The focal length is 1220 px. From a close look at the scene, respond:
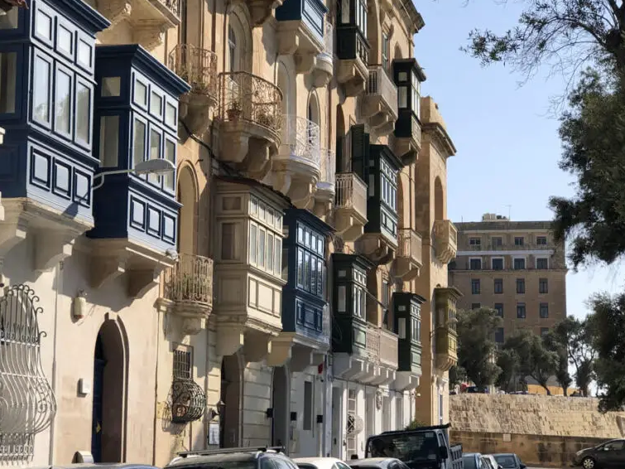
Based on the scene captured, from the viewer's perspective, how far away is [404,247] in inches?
1811

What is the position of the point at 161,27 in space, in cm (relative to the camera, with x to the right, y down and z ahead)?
(-270, -370, 2188)

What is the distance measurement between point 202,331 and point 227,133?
14.5 ft

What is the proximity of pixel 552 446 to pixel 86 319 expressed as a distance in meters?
52.4

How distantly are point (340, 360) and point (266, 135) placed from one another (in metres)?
11.5

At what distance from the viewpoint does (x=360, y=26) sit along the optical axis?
3866cm

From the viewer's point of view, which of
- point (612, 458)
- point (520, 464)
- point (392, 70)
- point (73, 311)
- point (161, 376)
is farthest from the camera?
point (612, 458)

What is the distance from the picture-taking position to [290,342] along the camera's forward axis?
1139 inches

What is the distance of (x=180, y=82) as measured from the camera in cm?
2198

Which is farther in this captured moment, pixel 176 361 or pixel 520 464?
pixel 520 464

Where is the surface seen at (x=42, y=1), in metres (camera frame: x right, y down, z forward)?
(-3.80, -3.28, 17.13)

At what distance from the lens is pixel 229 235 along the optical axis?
1016 inches

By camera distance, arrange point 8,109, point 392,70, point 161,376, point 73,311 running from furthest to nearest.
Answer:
1. point 392,70
2. point 161,376
3. point 73,311
4. point 8,109

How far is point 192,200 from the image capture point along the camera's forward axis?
25135 mm

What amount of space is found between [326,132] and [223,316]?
1158 centimetres

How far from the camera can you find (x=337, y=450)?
3758cm

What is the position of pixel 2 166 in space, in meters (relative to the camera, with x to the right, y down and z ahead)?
(-4.17, -0.92, 16.34)

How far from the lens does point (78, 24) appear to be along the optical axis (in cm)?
1824

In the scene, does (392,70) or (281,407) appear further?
(392,70)

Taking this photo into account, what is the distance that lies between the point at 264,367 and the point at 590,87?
1010 cm

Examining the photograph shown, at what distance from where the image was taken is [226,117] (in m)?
26.5

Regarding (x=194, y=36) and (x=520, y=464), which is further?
(x=520, y=464)

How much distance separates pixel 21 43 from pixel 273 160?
43.8 feet
